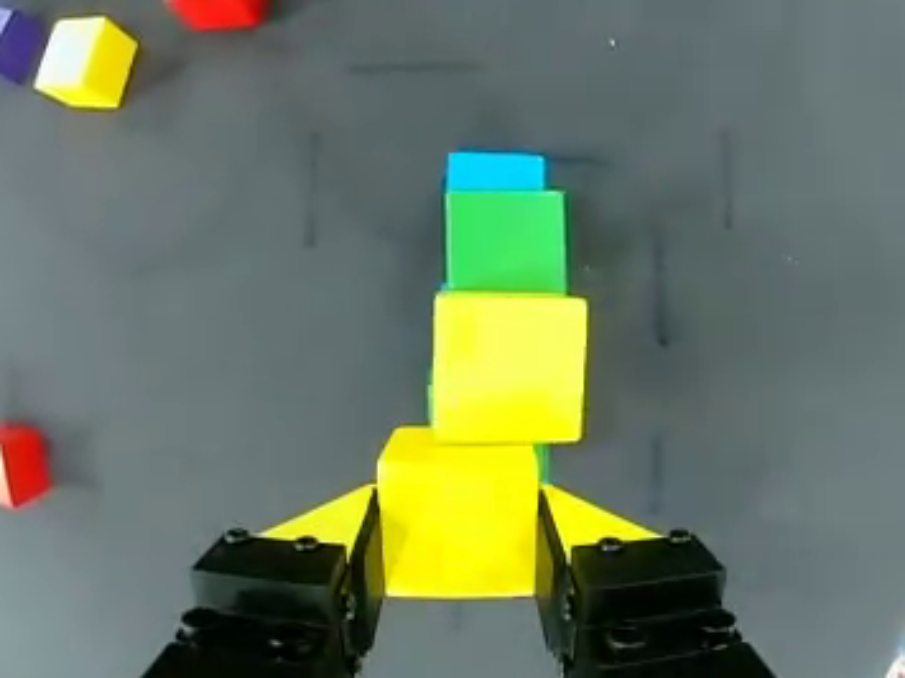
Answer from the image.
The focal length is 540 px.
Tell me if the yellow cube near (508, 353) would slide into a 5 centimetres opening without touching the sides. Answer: yes
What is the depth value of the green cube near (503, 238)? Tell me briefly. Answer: Around 13.4 centimetres.
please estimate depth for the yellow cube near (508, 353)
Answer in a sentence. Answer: The depth is 10.5 centimetres.
